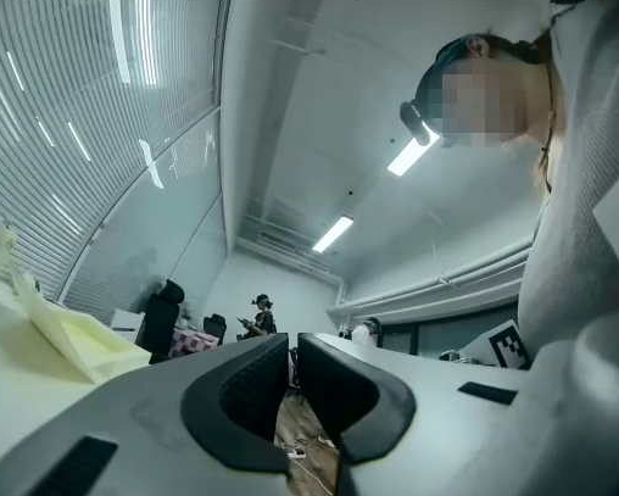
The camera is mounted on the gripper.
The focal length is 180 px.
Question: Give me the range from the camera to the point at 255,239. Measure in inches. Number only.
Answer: 159.1

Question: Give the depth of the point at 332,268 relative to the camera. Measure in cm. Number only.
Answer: 441.0

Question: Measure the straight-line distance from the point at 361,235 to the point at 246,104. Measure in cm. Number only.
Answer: 287.4

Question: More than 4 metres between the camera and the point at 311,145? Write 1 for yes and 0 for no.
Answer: 0

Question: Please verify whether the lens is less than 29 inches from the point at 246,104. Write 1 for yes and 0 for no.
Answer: 0

